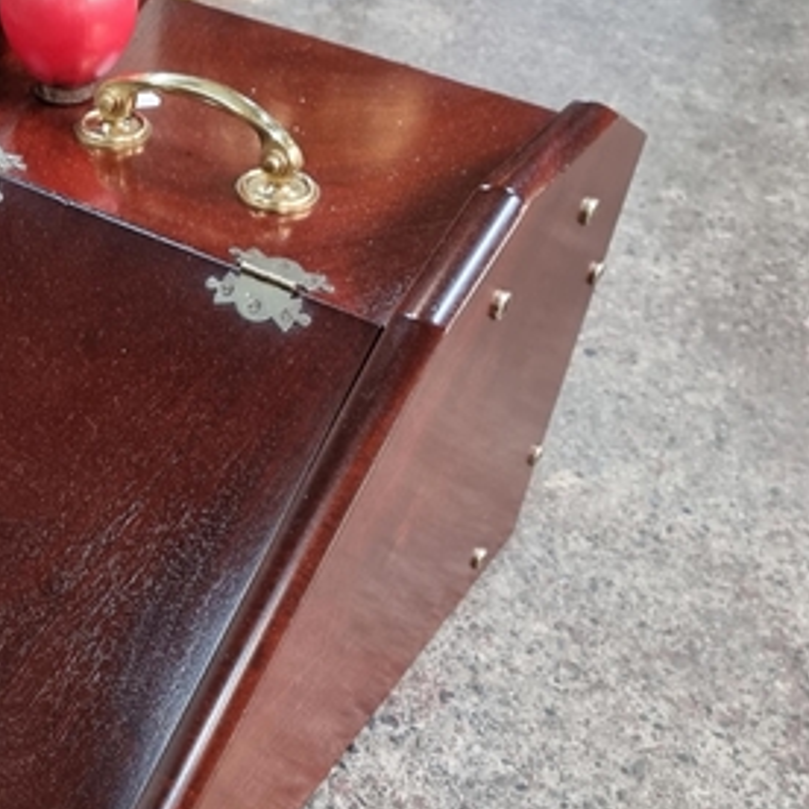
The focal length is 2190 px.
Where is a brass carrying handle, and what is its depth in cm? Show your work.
Position in the image: (250, 186)
Opposite edges: (98, 92), (320, 191)
Size in pixels = √((320 - 98)² + (191 - 92)²) = 243 px
Physical size ≈ 11.9 cm
Depth = focal length × physical size / size in pixels = 2190 × 11.9 / 243 = 107.2 cm
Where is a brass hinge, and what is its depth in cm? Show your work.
Position in the image: (268, 288)
Opposite edges: (209, 279), (332, 288)
Size in pixels = √((332 - 209)² + (288 - 279)²) = 123 px
Physical size ≈ 5.7 cm
Depth = focal length × physical size / size in pixels = 2190 × 5.7 / 123 = 101.5 cm
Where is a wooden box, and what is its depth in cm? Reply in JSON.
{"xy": [101, 482], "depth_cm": 104.7}
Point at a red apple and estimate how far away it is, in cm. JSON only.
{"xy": [68, 10], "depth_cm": 107.3}
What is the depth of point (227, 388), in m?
1.027
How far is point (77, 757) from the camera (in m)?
1.025
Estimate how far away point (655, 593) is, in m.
1.320
